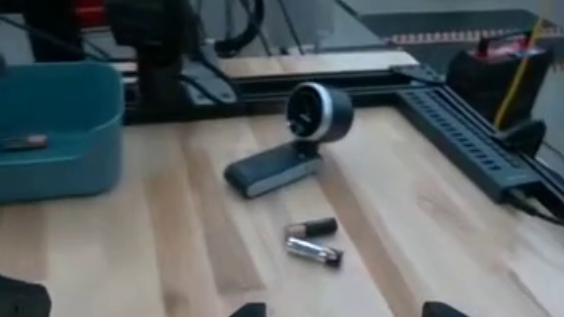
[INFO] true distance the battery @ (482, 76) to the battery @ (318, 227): 190 cm
